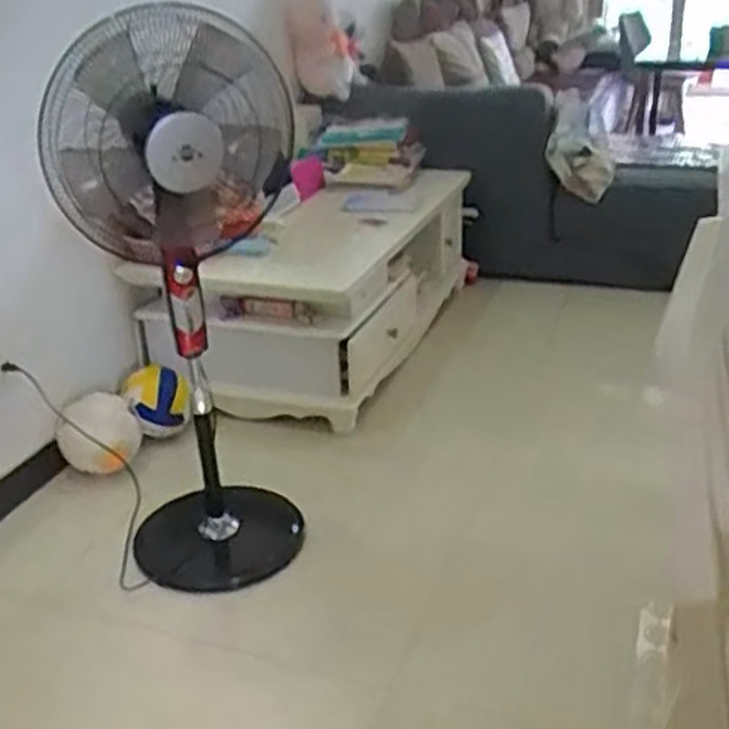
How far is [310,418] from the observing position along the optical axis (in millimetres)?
2450

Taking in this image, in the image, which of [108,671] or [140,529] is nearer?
[108,671]

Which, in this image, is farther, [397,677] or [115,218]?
[397,677]

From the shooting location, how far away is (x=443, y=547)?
2.140 meters

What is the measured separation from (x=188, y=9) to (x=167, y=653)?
1.172 metres

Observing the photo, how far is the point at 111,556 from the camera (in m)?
1.949

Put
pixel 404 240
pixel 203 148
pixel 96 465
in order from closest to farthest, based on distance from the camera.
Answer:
pixel 203 148
pixel 96 465
pixel 404 240

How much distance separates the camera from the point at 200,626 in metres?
1.763

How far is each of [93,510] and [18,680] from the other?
1.667ft

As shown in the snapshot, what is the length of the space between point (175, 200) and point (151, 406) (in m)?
0.859

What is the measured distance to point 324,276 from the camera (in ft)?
8.025

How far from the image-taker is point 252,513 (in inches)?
82.78

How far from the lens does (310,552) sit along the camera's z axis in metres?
2.072

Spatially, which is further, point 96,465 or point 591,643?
point 96,465

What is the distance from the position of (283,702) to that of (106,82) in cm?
115.2

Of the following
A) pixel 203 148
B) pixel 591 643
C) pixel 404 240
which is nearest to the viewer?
pixel 203 148

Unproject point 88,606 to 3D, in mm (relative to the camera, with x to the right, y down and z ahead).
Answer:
(-567, 497, 1797)

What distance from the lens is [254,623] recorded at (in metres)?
1.791

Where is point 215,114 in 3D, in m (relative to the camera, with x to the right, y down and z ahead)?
(-0.263, -0.441, 1.572)

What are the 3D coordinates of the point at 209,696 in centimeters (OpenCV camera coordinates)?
(-29.1, 62.3, 163.3)

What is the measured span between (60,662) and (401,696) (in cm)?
65.9

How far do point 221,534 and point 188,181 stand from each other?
0.832m

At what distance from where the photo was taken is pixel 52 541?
1.953m
